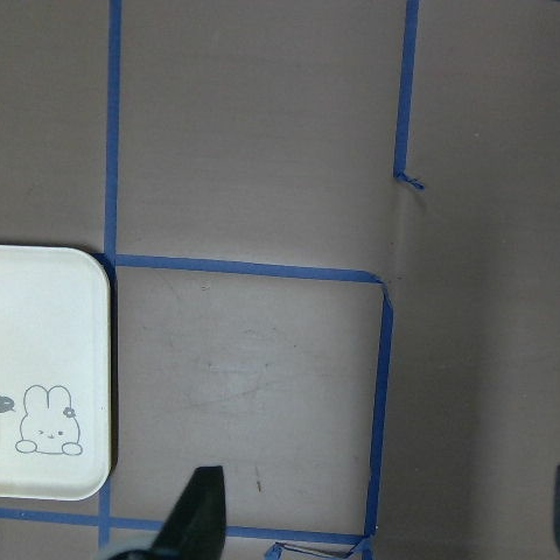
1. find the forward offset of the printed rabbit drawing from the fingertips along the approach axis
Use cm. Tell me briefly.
30.7cm in the pointing direction.
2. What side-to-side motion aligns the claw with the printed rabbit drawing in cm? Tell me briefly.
Should be 28.3cm left.
